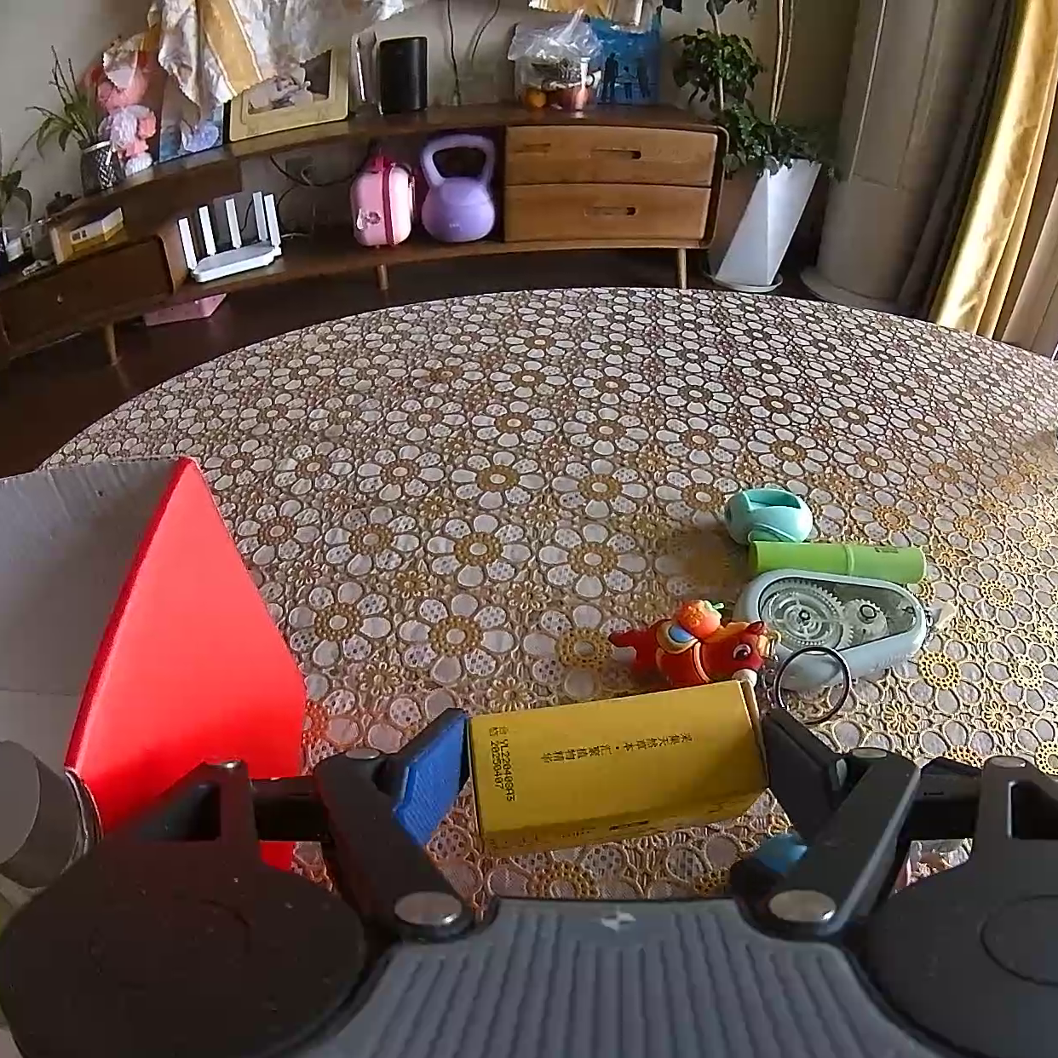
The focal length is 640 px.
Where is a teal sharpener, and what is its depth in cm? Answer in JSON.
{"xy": [768, 516], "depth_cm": 25.9}
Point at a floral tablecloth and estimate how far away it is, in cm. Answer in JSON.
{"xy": [538, 427], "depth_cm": 32.3}
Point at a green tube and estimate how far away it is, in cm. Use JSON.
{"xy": [836, 563], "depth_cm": 25.2}
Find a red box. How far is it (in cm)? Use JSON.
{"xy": [189, 665], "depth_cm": 12.3}
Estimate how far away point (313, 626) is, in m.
0.229
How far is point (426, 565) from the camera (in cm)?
25.4
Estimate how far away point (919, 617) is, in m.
0.234
